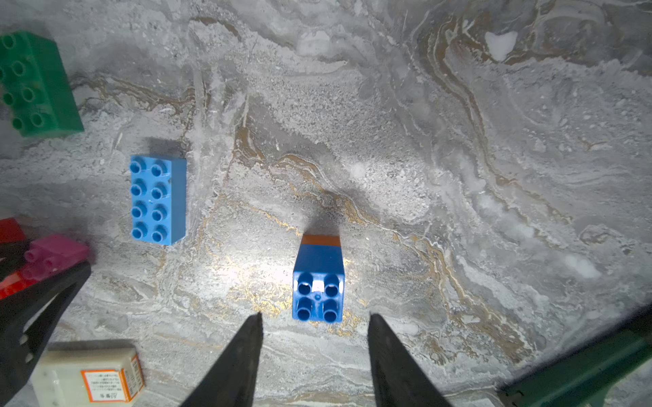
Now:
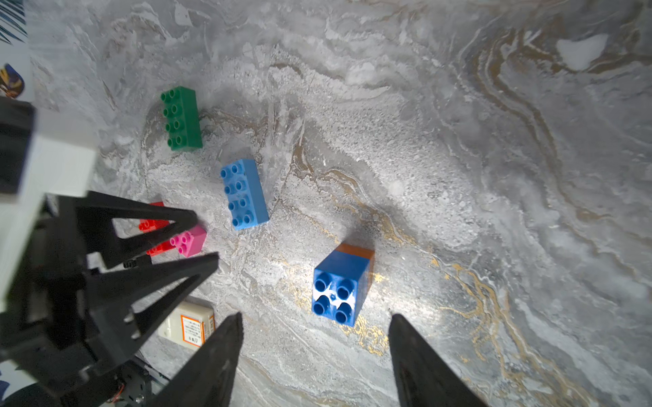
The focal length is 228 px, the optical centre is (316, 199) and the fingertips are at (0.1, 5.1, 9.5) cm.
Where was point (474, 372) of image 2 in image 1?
[428, 323]
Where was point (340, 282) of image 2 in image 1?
[325, 279]
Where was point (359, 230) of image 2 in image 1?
[322, 218]
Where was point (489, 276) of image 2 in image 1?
[438, 241]
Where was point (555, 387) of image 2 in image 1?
[481, 316]
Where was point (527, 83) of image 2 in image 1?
[465, 69]
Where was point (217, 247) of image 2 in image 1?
[130, 268]
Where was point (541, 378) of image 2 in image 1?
[473, 312]
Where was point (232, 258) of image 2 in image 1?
[158, 277]
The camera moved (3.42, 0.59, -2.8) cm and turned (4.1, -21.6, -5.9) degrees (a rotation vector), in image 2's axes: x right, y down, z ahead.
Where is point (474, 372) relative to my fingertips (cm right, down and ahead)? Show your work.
In image 1: (428, 323)
Lens distortion: small
With the camera's turn undone = (428, 323) rotated by (-4.1, 21.6, 5.9) degrees = (556, 412)
Parallax in x = 556 - 474 = 82 px
Pixels from centre = 556 - 316 = 240 px
Depth = (focal length × move right - pixels from centre × move ahead) / parallax = (228 × 3.42 - 240 × (-2.8)) / 82 = (779.76 - (-672)) / 82 = 1451.76 / 82 = 17.7 cm
Right of the camera ≈ 12.4 cm
Down from the camera ≈ 12.6 cm
From the fingertips = (right, down, depth) - fingertips = (12.4, 12.6, 17.7) - (0.1, 5.1, 9.5) = (12.3, 7.5, 8.2) cm
Is that point where the fingertips would close? no
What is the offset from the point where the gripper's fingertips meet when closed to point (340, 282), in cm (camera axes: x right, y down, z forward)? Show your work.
In image 1: (325, 279)
Lens distortion: small
With the camera's turn undone = (325, 279) rotated by (-4.1, 21.6, 5.9) degrees = (408, 311)
Parallax in x = 408 - 340 = 68 px
Pixels from centre = 408 - 316 = 92 px
Depth = (focal length × move right - pixels from centre × move ahead) / parallax = (228 × 3.42 - 92 × (-2.8)) / 68 = (779.76 - (-257.6)) / 68 = 1037.36 / 68 = 15.3 cm
Right of the camera ≈ 1.6 cm
Down from the camera ≈ 5.2 cm
From the fingertips = (right, down, depth) - fingertips = (1.6, 5.2, 15.3) - (0.1, 5.1, 9.5) = (1.5, 0.1, 5.8) cm
Is that point where the fingertips would close? no
